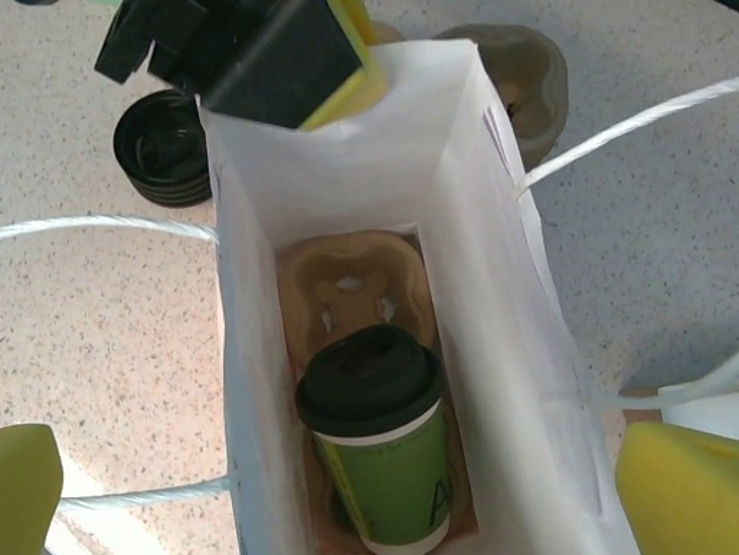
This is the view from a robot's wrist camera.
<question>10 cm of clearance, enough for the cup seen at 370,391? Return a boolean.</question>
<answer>true</answer>
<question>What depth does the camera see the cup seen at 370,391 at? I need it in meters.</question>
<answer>around 0.308 m</answer>
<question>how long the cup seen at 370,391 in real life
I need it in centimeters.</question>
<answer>around 13.5 cm</answer>
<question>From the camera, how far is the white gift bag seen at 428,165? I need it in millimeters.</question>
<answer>around 308 mm</answer>
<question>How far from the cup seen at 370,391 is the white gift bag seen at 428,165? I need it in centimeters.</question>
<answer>around 12.7 cm</answer>
